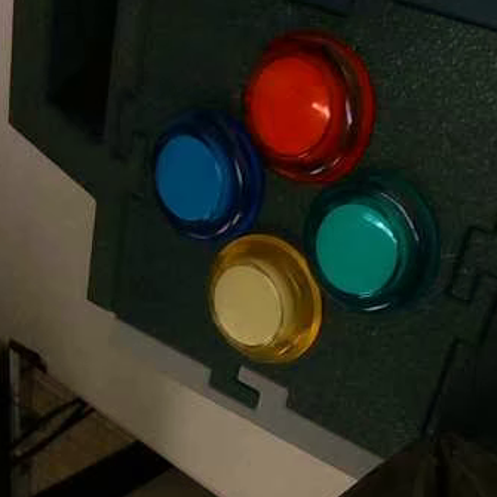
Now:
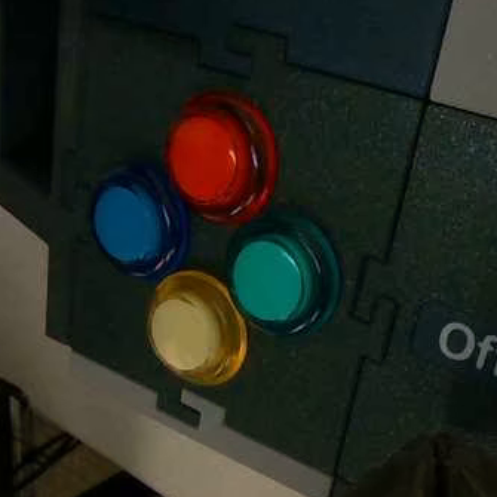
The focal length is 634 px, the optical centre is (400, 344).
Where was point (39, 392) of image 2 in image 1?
[62, 360]
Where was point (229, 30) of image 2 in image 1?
out of view
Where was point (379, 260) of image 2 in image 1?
[486, 232]
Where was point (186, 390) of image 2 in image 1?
[245, 368]
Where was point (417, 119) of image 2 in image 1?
out of view
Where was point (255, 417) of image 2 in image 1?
[324, 400]
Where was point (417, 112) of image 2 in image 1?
out of view
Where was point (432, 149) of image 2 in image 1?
out of view
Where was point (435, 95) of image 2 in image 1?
out of view
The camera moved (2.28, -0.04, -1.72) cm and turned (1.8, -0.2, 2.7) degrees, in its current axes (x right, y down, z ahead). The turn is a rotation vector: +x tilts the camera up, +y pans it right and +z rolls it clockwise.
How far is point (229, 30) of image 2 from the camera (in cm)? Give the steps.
Match in image 1: out of view, so can't triangulate
Estimated depth: about 15.3 cm
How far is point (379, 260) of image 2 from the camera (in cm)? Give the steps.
Match in image 1: (486, 232)
Lens distortion: small
Without the rotation = (486, 232) rotated by (-1.8, 0.2, -2.7) degrees = (483, 248)
Parallax in x = 483 - 379 = 104 px
Pixels from centre = 483 - 400 = 83 px
Depth = (focal length * move right - pixels from centre * move ahead) / parallax = (634 * 2.28 - 83 * (-1.72)) / 104 = (1445.52 - (-142.76)) / 104 = 1588.28 / 104 = 15.3 cm
